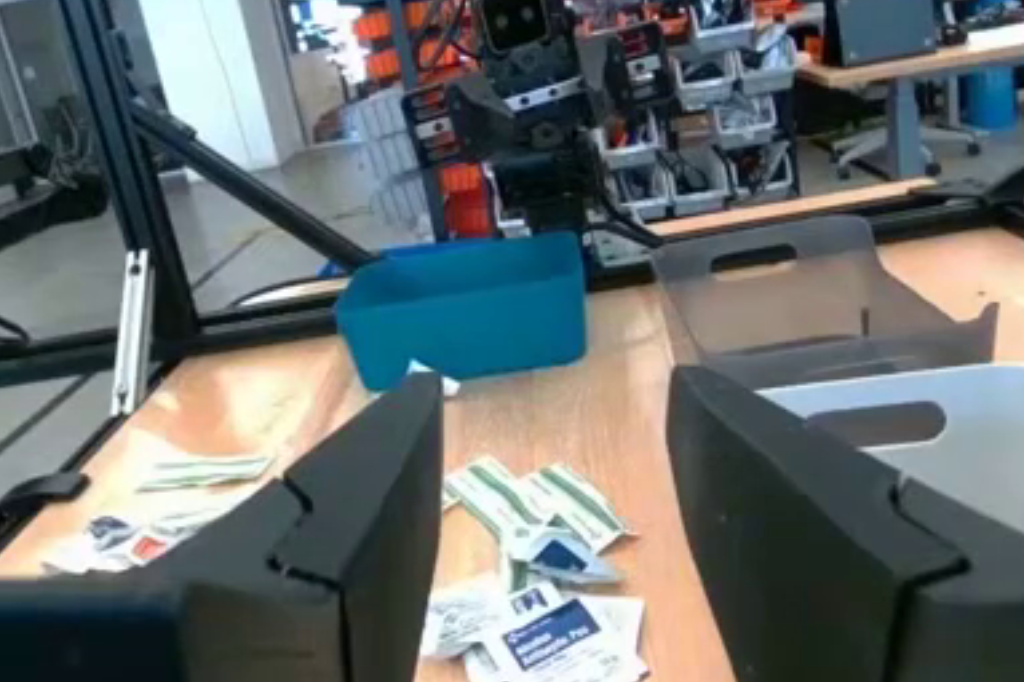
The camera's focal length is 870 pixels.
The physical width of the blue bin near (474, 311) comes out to 6.9 in.
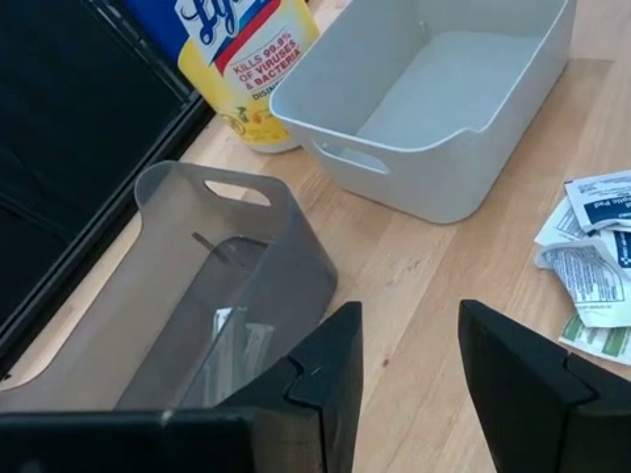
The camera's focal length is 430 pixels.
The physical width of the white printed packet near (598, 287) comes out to 1.1 in.
